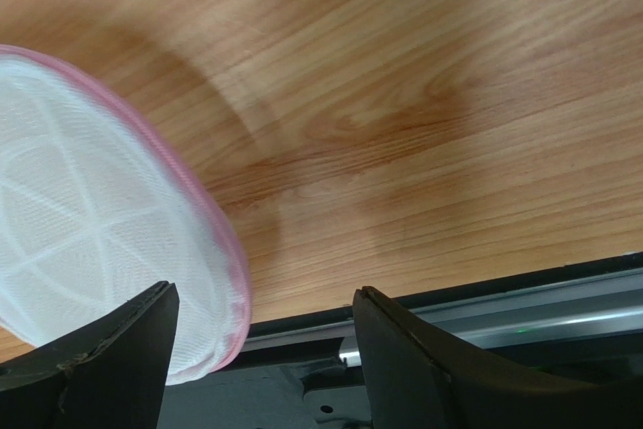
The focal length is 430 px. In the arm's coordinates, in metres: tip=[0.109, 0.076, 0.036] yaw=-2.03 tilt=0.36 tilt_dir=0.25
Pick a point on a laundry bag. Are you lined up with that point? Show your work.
Laundry bag: at (39, 210)
Spot straight below the gripper: (281, 242)
Gap right in the picture ~ -0.097 m
Gap up in the picture ~ 0.010 m
Picture right, in the arm's axes = (cos(yaw), sin(yaw)) = (cos(-2.03), sin(-2.03)) = (-0.443, -0.896)
Picture up, in the arm's axes = (-sin(yaw), cos(yaw)) = (0.896, -0.443)
Move = gap right * picture right + gap up * picture up = -0.097 * (-0.443, -0.896) + 0.010 * (0.896, -0.443) = (0.052, 0.082) m
Goal = tip + move = (0.109, 0.076) + (0.052, 0.082) = (0.161, 0.158) m
Length of the move = sqrt(0.052**2 + 0.082**2) = 0.097 m
Lined up (within 0.02 m)? 0.097 >= 0.02, so no
